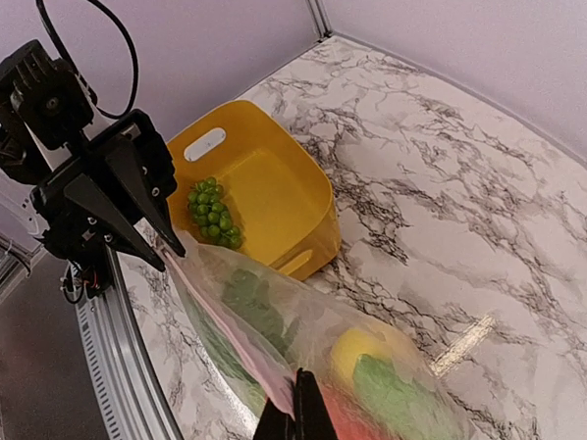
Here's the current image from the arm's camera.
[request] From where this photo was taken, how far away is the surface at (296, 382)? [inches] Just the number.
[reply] 3.5
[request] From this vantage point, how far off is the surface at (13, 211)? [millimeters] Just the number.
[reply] 433
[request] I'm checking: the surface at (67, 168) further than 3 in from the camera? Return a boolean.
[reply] true
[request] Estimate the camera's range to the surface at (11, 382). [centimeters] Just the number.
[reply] 52.9
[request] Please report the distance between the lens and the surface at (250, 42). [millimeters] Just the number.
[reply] 759
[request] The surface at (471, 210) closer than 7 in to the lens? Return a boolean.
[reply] false
